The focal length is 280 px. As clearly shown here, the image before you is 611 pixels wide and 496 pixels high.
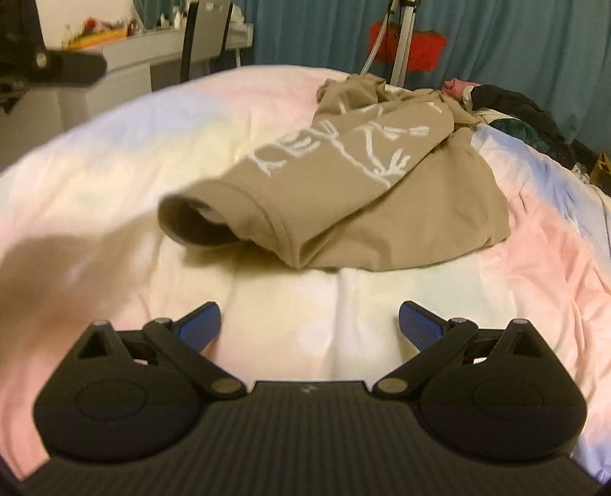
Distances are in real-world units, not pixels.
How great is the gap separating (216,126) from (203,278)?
260 millimetres

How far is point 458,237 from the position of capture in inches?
8.89

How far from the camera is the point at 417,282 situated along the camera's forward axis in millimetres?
200

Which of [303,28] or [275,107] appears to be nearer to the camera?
[275,107]

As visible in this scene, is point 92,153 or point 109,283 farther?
point 92,153

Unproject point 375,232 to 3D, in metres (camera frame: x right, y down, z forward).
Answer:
(0.052, -0.002, 0.211)

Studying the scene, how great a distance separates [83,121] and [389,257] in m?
1.232

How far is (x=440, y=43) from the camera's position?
3.021 feet

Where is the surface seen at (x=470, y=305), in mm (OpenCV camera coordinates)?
(124, 54, 185)

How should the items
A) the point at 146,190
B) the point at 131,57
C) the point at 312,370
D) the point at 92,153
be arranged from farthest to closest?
the point at 131,57
the point at 92,153
the point at 146,190
the point at 312,370

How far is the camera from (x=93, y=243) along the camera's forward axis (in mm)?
194

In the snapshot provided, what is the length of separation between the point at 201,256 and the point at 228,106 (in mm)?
320

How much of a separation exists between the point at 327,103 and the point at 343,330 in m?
0.342

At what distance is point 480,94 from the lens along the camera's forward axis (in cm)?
96.0

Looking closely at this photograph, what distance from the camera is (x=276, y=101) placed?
45.0 cm

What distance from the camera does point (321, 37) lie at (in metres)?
1.409

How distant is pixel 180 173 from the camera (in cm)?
27.6

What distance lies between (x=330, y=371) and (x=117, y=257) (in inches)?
7.08

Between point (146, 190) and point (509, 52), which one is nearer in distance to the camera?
point (146, 190)

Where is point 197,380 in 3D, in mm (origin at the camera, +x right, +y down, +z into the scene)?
(-26, 35, 58)

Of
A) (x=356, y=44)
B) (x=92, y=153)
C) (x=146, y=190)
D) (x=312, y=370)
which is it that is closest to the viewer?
(x=312, y=370)

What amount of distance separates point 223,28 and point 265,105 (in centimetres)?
120.0

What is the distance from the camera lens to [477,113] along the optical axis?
0.994m
